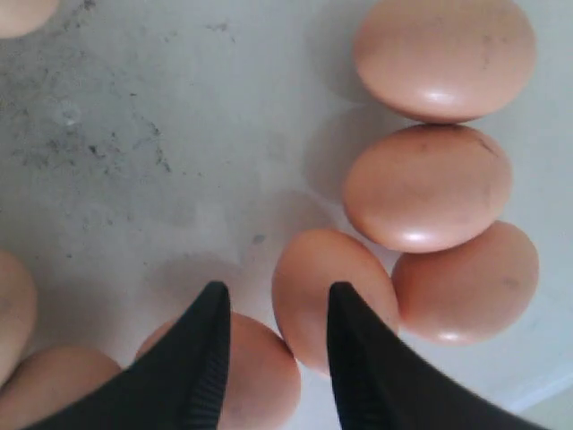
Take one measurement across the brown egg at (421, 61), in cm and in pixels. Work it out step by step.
True span ≈ 4.8 cm
Endpoints: (355, 61), (534, 61)
Apparent span = 534 - 355 = 179 px
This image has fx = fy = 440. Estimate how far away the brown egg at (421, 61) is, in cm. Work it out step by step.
Depth = focal length * true span / apparent span = 440 * 4.8 / 179 = 11.8 cm
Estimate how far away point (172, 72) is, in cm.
13.7
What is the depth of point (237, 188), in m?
0.155
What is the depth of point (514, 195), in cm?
20.7
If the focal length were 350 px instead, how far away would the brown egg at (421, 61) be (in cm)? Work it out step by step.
Depth = focal length * true span / apparent span = 350 * 4.8 / 179 = 9.4 cm
